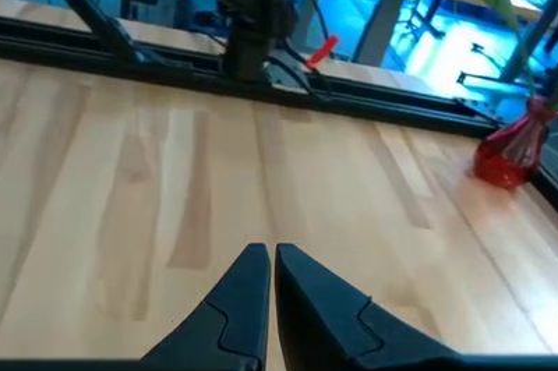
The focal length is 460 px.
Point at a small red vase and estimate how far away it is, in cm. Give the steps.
Pixel: (508, 152)
Edge pixels: (500, 128), (539, 166)
Apparent size = sqrt((539 - 500)^2 + (166 - 128)^2) = 54 px
True size: about 6.2 cm
Depth = focal length * true size / apparent size = 460 * 6.2 / 54 = 52.8 cm
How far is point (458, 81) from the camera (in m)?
3.158
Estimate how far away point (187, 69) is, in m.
0.541
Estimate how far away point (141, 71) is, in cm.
53.4
